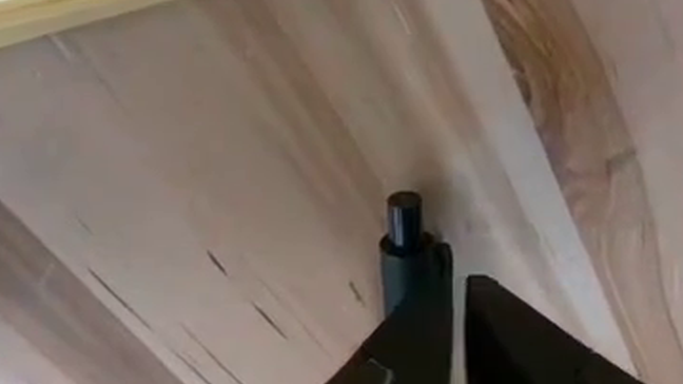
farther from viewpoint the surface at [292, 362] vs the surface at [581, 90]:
the surface at [292, 362]
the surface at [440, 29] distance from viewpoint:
4.0 in
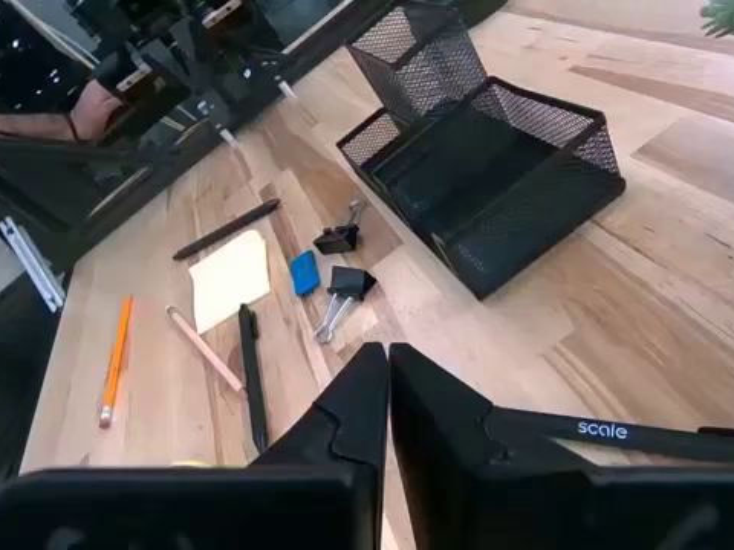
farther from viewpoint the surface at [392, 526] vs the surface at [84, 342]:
the surface at [84, 342]
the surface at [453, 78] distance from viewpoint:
12.6 in
